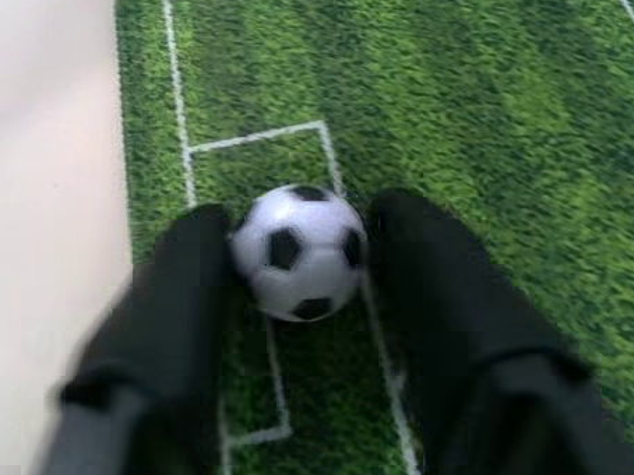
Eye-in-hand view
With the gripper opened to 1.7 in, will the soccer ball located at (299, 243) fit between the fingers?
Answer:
Yes
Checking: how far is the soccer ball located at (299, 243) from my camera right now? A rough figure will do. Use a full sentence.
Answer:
Seen from the camera, the soccer ball located at (299, 243) lies at a depth of 8 cm.
